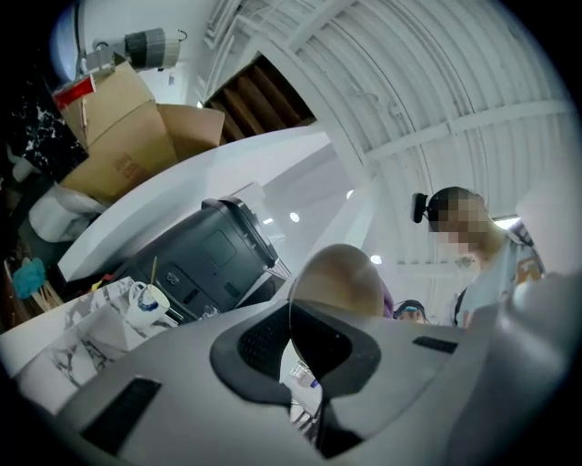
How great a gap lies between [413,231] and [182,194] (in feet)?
8.58

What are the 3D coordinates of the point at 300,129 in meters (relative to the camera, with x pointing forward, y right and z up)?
(1.081, 0.097, 0.945)

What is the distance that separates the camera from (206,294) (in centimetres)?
56.9

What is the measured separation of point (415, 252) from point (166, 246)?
2.89 meters

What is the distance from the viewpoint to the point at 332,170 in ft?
9.61

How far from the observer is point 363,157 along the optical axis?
4.372ft

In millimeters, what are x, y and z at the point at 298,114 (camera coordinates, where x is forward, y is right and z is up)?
(1434, 113, 1521)

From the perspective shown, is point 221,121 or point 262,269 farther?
point 262,269

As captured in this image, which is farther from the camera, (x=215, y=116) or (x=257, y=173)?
(x=257, y=173)

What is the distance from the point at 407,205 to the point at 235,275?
2.11 m

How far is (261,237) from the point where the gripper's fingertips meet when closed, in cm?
63.5

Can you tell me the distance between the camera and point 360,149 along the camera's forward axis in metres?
1.30

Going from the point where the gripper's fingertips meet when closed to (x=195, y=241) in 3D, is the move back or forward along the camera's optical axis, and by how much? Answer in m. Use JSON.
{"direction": "forward", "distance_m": 0.440}

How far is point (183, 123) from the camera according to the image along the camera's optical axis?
1.272ft

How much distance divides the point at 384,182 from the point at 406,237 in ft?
3.09

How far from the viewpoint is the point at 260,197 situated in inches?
77.35

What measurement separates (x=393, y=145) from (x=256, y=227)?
5.270 feet

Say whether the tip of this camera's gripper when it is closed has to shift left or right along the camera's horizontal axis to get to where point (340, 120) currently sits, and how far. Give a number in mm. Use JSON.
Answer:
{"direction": "right", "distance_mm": 544}

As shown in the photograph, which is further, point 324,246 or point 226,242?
point 324,246

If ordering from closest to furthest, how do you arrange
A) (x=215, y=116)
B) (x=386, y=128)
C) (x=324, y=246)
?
(x=215, y=116) → (x=324, y=246) → (x=386, y=128)

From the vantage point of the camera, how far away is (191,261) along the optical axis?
1.746 ft

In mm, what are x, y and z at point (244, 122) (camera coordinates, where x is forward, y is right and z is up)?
(1536, -625, 1520)

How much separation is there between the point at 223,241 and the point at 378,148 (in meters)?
1.74

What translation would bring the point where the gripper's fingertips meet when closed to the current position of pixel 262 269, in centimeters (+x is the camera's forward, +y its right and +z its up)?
(72.5, -18.0, -17.5)

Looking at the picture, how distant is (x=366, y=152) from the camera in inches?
53.07

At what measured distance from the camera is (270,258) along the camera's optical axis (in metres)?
0.82

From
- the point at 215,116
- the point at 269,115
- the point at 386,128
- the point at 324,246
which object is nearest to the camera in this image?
the point at 215,116
